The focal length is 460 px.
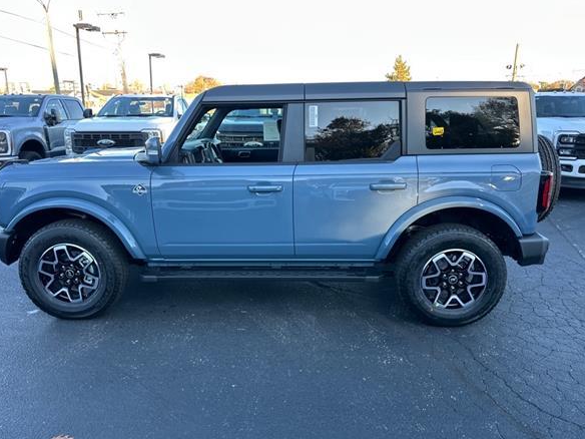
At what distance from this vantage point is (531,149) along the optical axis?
352 centimetres

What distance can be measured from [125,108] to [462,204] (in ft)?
29.5

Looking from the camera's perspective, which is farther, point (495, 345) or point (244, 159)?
point (244, 159)

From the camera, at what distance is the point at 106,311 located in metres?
3.91

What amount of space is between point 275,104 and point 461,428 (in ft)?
8.33

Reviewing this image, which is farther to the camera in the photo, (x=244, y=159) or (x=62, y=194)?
(x=244, y=159)

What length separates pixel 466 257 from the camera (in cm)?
361

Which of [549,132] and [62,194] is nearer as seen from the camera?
[62,194]

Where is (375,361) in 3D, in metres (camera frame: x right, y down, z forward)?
(0.57, 0.98, 3.23)

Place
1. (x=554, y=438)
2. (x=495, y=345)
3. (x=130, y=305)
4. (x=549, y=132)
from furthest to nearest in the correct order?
(x=549, y=132) > (x=130, y=305) > (x=495, y=345) > (x=554, y=438)

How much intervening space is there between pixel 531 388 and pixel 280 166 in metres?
2.24

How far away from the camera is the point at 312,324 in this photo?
377cm

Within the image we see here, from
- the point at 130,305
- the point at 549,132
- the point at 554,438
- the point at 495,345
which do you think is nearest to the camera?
the point at 554,438

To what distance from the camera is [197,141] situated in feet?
13.2

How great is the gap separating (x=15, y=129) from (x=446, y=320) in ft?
29.6

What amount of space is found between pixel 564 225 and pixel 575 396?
4.59m

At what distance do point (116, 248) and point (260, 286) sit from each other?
1.41 meters

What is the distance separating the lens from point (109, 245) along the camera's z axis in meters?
3.72

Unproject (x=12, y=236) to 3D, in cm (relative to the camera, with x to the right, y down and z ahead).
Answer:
(-230, 14, 377)

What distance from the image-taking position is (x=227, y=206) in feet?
11.7

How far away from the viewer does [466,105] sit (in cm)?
352

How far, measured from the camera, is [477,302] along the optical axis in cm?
365

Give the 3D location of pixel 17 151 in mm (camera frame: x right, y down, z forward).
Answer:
(-5492, -1350, 9173)
